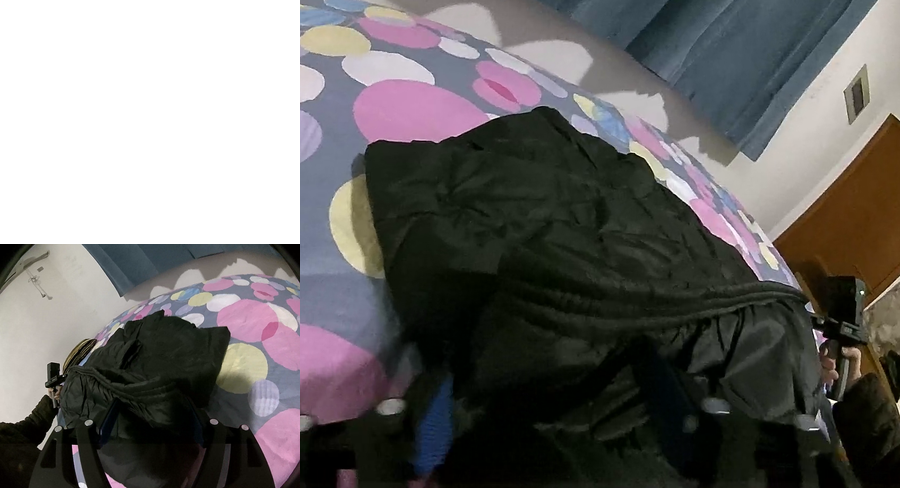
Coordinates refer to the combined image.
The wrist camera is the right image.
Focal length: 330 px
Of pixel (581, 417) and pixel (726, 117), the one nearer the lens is pixel (581, 417).
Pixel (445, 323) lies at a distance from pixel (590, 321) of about 6 cm.
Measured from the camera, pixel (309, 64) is 19 cm away.
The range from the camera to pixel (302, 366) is 8 cm.
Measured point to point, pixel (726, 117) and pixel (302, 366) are 121 cm apart.
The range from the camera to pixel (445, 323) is 12 cm.
